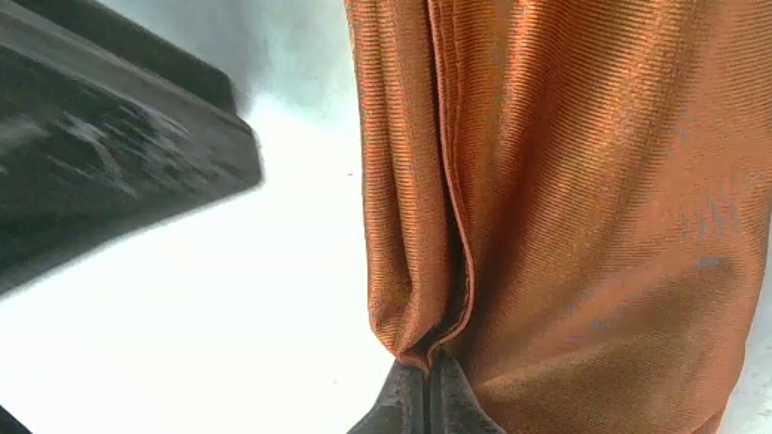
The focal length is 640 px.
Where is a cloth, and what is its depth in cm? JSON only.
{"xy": [571, 63], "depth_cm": 11.3}
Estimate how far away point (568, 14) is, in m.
0.11
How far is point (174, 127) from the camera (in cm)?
10.5
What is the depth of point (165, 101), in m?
0.10
